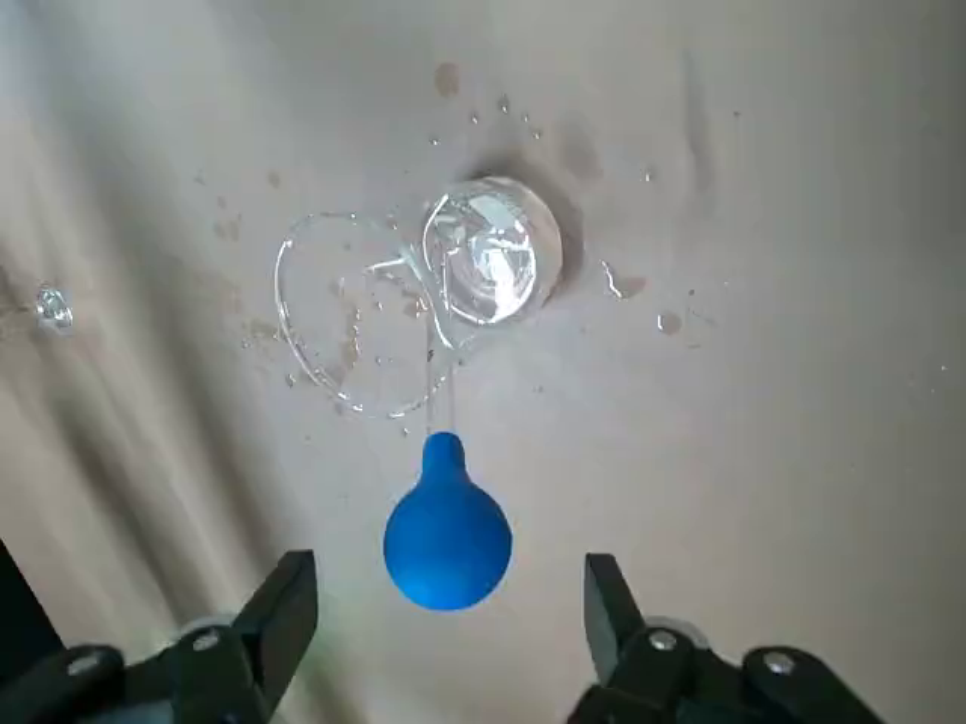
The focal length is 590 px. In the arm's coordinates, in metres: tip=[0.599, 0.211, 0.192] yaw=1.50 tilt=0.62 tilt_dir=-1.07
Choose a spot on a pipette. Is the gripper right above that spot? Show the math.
Pipette: at (449, 536)
Going straight down, the gripper lands at: (453, 569)
Error right in the picture ~ 0.003 m
Error up in the picture ~ 0.017 m
Picture right, in the arm's axes = (cos(yaw), sin(yaw)) = (cos(1.50), sin(1.50)) = (0.071, 0.997)
Picture up, in the arm's axes = (-sin(yaw), cos(yaw)) = (-0.997, 0.071)
Move = error right * picture right + error up * picture up = 0.003 * (0.071, 0.997) + 0.017 * (-0.997, 0.071) = (-0.017, 0.004) m
Goal = tip + move = (0.599, 0.211) + (-0.017, 0.004) = (0.582, 0.215) m
Distance to move = sqrt((-0.017)**2 + 0.004**2) = 0.017 m
Lined up (within 0.02 m)? 0.017 < 0.02, so yes
